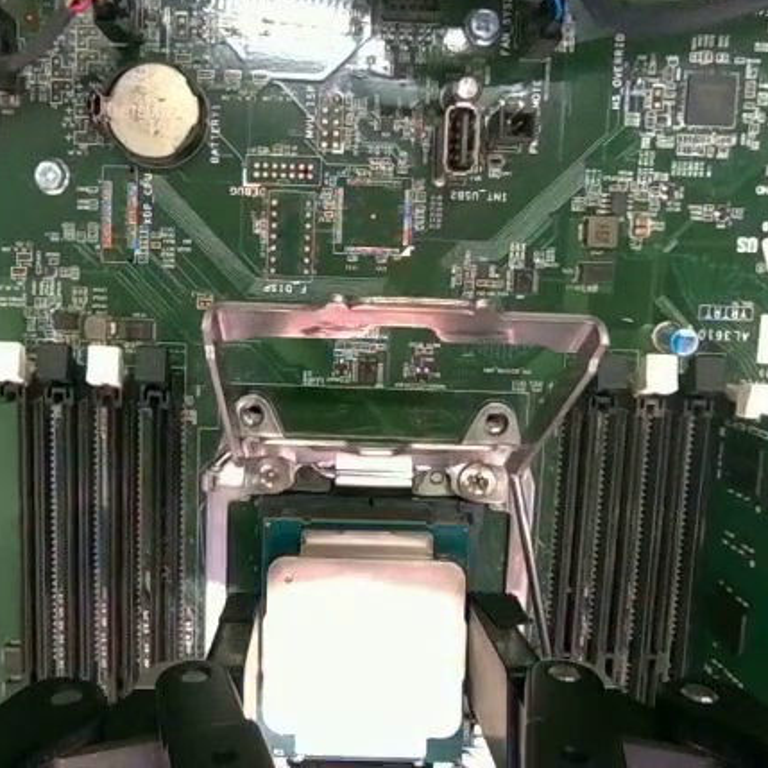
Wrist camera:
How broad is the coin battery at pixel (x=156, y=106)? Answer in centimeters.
2.1 centimeters
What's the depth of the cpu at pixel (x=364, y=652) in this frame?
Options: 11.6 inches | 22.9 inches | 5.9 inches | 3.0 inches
5.9 inches
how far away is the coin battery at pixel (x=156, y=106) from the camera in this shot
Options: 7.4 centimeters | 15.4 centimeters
15.4 centimeters
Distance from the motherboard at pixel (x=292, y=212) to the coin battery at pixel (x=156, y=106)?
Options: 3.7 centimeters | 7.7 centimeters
3.7 centimeters
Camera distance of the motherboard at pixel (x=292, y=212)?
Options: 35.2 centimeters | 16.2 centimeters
16.2 centimeters
